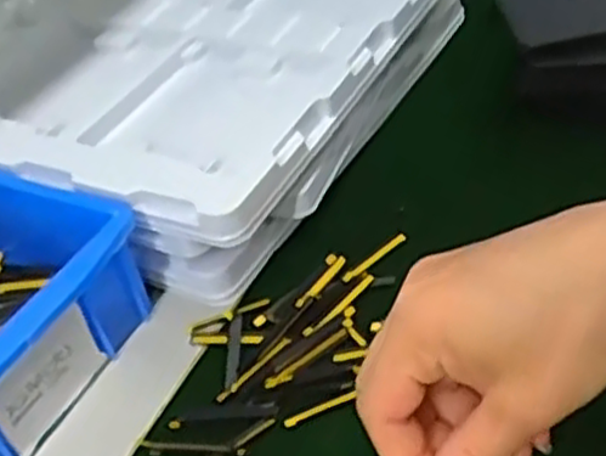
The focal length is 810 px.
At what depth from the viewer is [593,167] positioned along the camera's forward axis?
436 millimetres

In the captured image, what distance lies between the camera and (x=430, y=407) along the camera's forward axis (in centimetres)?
30.2

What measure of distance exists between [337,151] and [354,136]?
24mm

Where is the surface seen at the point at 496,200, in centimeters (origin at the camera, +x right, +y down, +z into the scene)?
(11.1, -1.6, 46.1)

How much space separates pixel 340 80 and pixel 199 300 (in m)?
0.13

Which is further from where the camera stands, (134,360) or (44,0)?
(44,0)

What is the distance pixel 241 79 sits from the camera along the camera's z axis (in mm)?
442

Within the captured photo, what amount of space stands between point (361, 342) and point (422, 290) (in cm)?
11.0

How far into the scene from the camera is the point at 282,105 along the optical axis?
0.41 metres

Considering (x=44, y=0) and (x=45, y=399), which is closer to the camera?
(x=45, y=399)

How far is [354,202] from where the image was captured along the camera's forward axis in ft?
1.64

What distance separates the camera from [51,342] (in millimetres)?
355

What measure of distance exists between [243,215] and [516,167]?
17.7 cm

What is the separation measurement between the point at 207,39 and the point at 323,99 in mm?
103

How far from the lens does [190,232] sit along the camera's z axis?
0.37 metres

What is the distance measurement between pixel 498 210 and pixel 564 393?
22.3 cm

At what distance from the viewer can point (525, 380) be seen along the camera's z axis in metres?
0.25

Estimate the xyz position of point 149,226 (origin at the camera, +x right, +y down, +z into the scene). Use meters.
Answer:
(-0.067, -0.001, 0.377)

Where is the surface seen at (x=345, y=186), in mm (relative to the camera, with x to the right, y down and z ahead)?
(27, -26, 502)

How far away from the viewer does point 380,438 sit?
27.6cm
